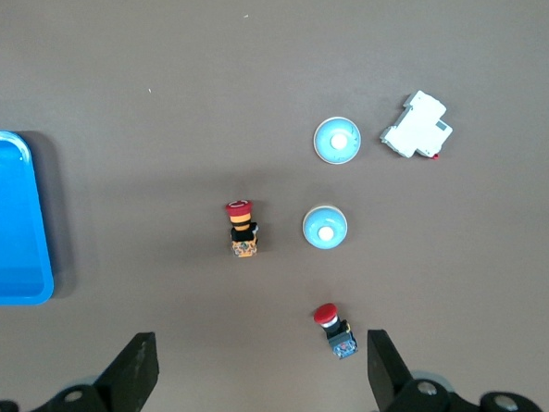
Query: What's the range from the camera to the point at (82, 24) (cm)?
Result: From where the picture was taken, the point at (82, 24) is about 49.6 cm away.
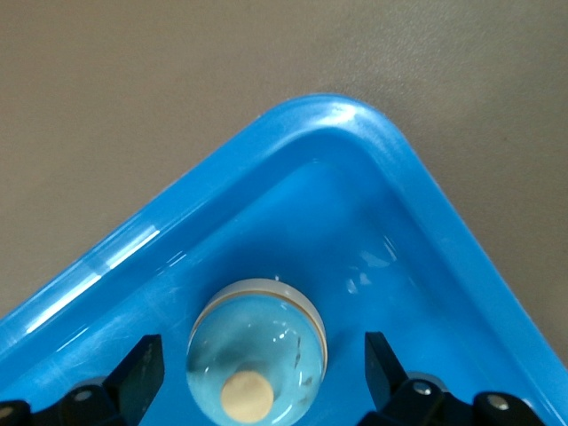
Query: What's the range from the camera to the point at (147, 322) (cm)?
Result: From where the picture was taken, the point at (147, 322) is about 16.9 cm away.
